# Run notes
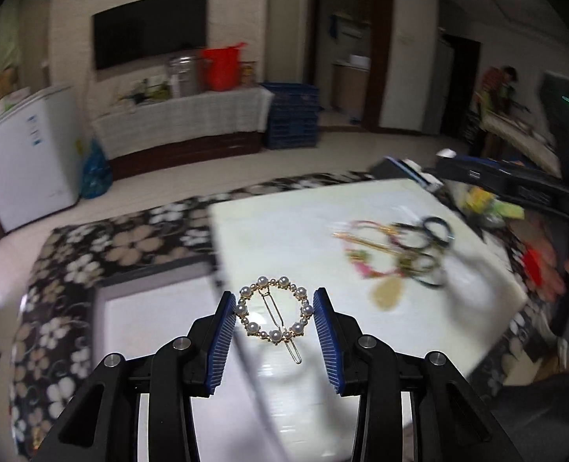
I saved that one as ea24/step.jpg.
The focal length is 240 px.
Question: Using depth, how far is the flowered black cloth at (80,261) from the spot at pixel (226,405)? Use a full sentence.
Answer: As the crow flies, the flowered black cloth at (80,261) to the spot at pixel (226,405) is 35.3 cm.

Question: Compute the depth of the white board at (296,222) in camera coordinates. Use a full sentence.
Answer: The white board at (296,222) lies at roughly 27.0 cm from the camera.

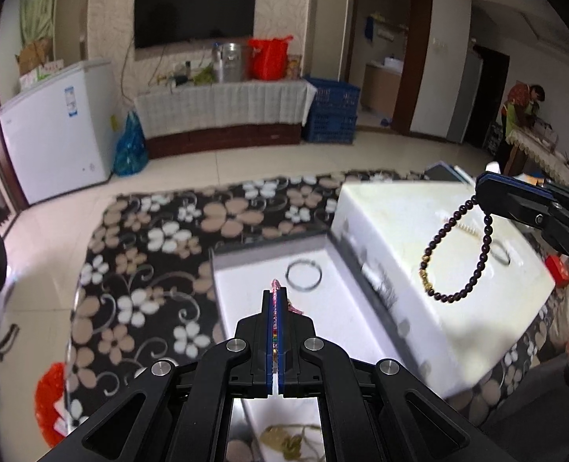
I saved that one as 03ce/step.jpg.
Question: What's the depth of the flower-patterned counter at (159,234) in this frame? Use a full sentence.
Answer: The distance between the lens and the flower-patterned counter at (159,234) is 35.9 cm.

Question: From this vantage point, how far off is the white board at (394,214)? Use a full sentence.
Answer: The white board at (394,214) sits 28.3 cm from the camera.

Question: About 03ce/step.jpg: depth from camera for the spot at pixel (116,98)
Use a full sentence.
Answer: Relative to the camera, the spot at pixel (116,98) sits at a depth of 130.5 cm.

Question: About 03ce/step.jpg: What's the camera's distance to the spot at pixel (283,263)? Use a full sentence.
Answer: The spot at pixel (283,263) has a depth from the camera of 33.2 cm.

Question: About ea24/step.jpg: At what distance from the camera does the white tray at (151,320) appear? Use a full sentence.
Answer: The camera is separated from the white tray at (151,320) by 25.7 cm.

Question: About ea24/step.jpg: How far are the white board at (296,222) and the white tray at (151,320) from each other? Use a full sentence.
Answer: In the real scene, the white board at (296,222) and the white tray at (151,320) are separated by 21.9 cm, point to point.

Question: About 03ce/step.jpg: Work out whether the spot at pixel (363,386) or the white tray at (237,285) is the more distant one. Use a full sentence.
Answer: Between the spot at pixel (363,386) and the white tray at (237,285), the greater distance from the camera belongs to the white tray at (237,285).

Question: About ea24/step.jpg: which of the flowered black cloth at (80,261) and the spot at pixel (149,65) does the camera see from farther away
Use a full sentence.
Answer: Seen from the camera, of the flowered black cloth at (80,261) and the spot at pixel (149,65) the further one is the spot at pixel (149,65).

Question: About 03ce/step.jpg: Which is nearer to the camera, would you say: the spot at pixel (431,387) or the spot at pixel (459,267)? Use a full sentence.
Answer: Between the spot at pixel (431,387) and the spot at pixel (459,267), the one that comes first in depth is the spot at pixel (431,387).

